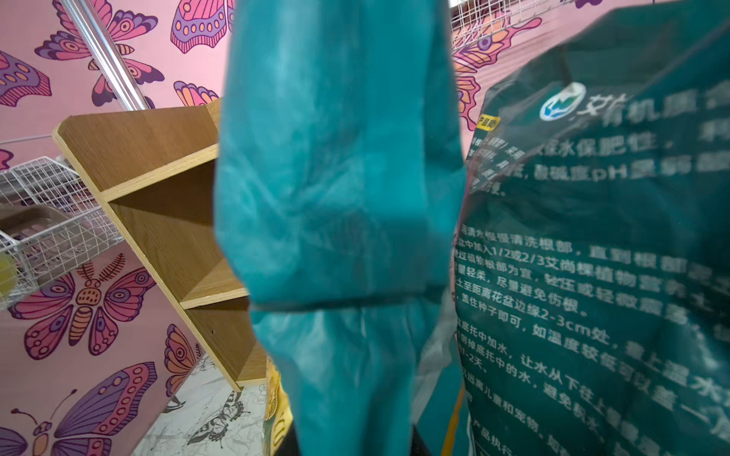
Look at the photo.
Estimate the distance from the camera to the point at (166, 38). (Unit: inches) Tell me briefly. 20.1 inches, roughly.
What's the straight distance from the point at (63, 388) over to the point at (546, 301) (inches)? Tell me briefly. That's roughly 24.7 inches.
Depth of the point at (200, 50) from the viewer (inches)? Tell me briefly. Estimated at 20.0 inches.
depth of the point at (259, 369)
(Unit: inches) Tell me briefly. 16.4 inches from the camera.
